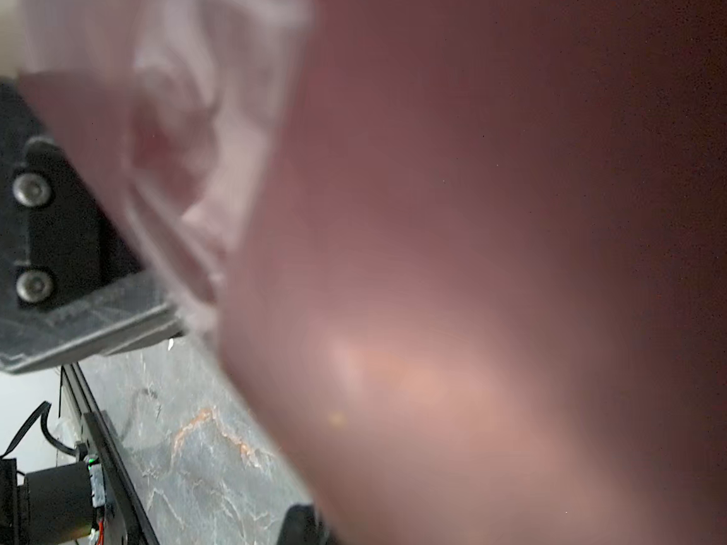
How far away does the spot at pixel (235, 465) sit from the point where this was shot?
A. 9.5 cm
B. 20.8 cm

B

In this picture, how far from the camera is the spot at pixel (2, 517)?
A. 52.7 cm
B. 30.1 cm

B

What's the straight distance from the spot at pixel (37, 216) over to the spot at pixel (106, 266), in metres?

0.019 m

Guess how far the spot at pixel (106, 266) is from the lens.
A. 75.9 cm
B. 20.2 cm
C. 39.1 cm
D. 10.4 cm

D

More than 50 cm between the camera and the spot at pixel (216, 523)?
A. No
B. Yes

A

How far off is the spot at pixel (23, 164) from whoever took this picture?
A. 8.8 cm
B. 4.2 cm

A

